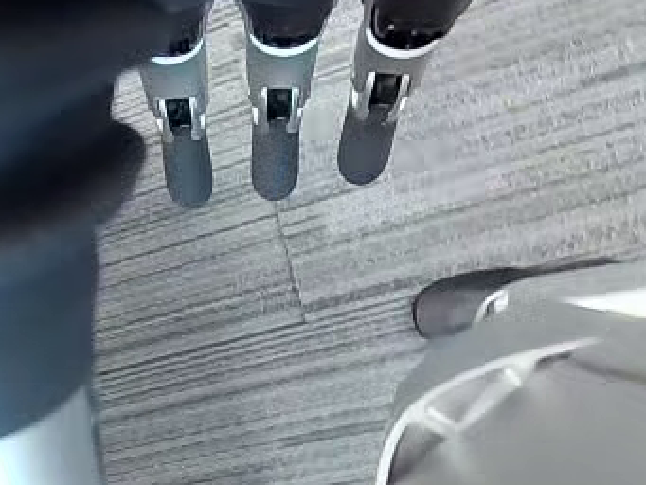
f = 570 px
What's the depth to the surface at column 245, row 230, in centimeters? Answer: The surface at column 245, row 230 sits about 57.8 centimeters away.
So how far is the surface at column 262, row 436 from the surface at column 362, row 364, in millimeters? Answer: Around 130 millimeters, point to point.
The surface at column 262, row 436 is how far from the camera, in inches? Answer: 22.7 inches.
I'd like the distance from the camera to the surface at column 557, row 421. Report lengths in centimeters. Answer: Roughly 11.1 centimeters.
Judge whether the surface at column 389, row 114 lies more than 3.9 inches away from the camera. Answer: Yes
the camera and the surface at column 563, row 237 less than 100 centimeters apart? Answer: Yes
